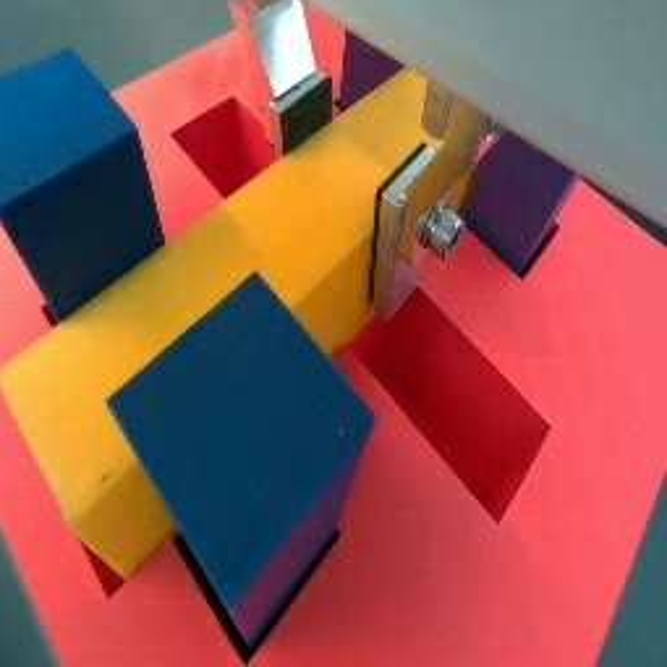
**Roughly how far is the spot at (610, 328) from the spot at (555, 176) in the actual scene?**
I'd say 5.2 centimetres.

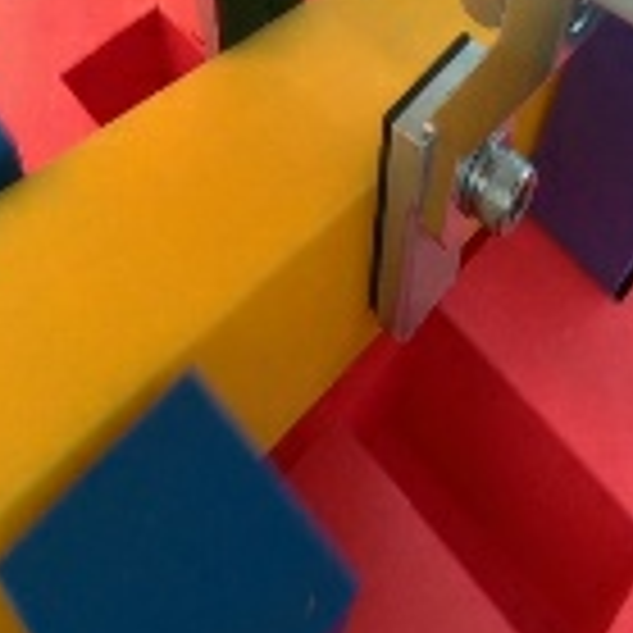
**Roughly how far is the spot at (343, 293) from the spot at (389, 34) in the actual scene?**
I'd say 4.3 centimetres.

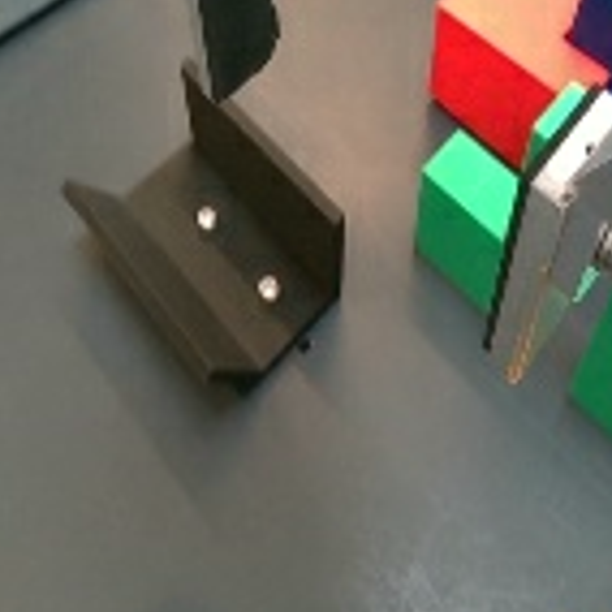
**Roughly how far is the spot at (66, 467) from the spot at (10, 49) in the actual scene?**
I'd say 24.2 centimetres.

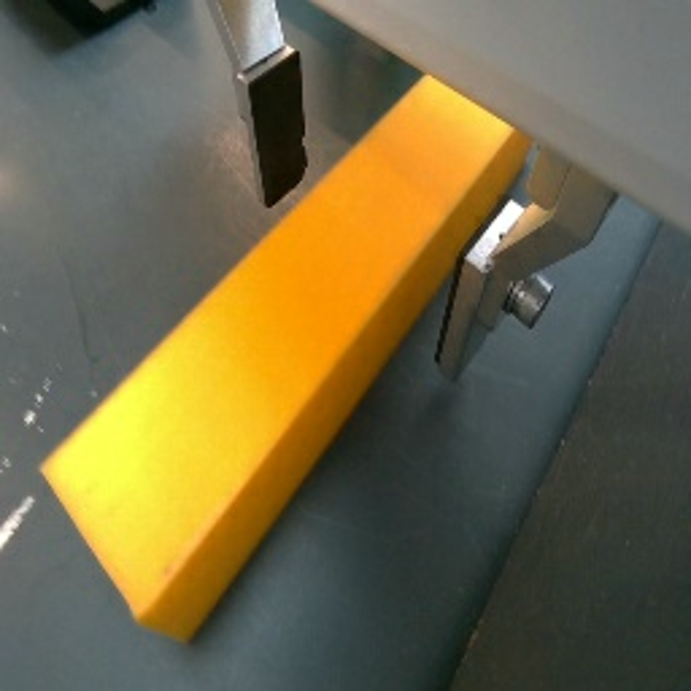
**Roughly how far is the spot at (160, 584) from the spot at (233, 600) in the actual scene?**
I'd say 3.7 centimetres.

